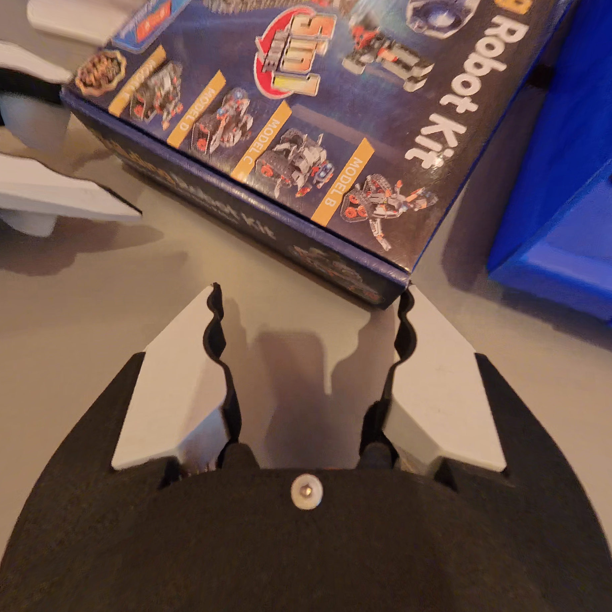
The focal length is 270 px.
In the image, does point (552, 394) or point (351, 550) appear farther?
point (552, 394)

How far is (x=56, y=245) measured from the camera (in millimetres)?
210

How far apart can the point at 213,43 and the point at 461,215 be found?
18.6 cm

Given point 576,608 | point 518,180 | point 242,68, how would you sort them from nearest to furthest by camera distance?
point 576,608 → point 242,68 → point 518,180

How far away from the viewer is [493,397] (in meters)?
0.071

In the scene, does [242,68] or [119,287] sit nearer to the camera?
[242,68]

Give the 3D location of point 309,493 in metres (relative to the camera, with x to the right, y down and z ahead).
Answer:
(0.001, 0.037, 0.053)

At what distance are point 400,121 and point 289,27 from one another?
0.291 ft

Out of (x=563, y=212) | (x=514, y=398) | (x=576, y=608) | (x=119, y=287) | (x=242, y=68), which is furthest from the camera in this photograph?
(x=119, y=287)

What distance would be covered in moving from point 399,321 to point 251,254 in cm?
11.1

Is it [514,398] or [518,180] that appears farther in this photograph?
[518,180]

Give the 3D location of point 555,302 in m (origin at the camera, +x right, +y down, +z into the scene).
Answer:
(0.156, -0.002, 0.165)

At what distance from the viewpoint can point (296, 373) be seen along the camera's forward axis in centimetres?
17.2

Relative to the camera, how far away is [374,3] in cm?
14.9

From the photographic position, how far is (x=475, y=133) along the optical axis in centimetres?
12.6

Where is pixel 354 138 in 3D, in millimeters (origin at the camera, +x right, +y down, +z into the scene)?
(24, -83, 133)

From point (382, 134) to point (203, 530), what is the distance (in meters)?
0.159

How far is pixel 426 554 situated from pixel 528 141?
25.8 centimetres

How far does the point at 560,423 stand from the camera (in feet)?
0.493

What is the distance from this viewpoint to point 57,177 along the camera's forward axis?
0.144m

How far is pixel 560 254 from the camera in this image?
0.121 m

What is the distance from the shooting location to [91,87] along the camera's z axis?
0.516 feet

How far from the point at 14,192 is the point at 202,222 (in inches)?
3.74
